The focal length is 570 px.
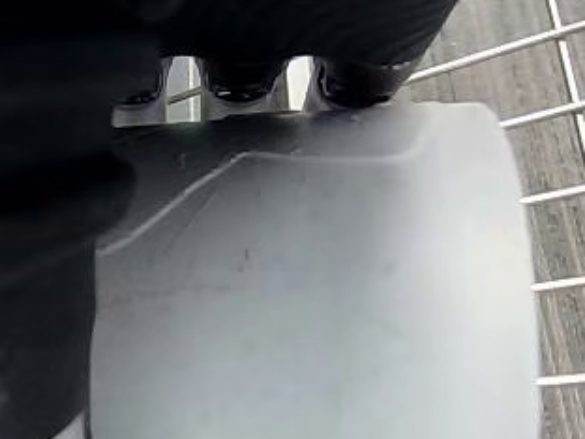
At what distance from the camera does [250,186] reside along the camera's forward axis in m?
0.091

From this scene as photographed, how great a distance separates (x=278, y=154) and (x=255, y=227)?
13 millimetres

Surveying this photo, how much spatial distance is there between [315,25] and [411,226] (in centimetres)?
3.3

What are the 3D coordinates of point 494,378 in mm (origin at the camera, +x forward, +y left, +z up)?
(87, -28, -23)

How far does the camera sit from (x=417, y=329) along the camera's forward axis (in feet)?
0.289

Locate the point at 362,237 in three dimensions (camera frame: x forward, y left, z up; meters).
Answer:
(0.092, -0.010, -0.003)

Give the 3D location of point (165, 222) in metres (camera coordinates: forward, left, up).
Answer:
(0.086, 0.019, 0.000)

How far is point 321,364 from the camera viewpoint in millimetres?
85

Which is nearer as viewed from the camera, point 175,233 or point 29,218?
point 29,218

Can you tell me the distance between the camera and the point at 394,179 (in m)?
0.097

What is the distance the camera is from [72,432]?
60 mm

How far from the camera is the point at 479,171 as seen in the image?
0.100 metres

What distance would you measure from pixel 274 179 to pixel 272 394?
0.109ft

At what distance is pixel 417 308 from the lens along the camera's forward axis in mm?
89

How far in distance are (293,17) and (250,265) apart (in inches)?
1.31

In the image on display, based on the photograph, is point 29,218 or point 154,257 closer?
point 29,218

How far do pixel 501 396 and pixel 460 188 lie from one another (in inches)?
1.26

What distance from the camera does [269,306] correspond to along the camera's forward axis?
8.5cm

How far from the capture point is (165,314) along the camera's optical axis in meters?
0.082
